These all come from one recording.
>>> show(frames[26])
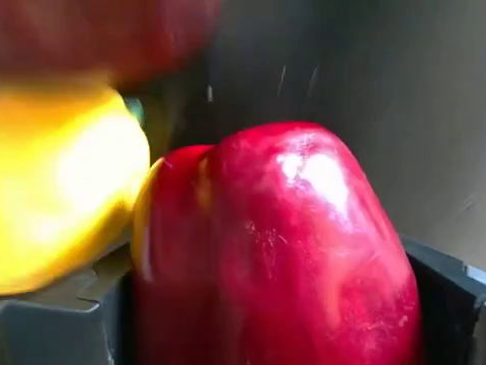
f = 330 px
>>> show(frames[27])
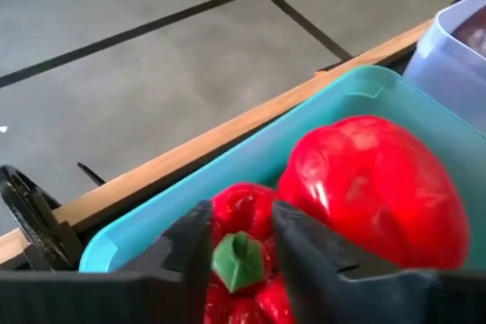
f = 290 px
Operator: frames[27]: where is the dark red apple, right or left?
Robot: right
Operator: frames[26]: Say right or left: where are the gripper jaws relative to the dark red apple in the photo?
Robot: right
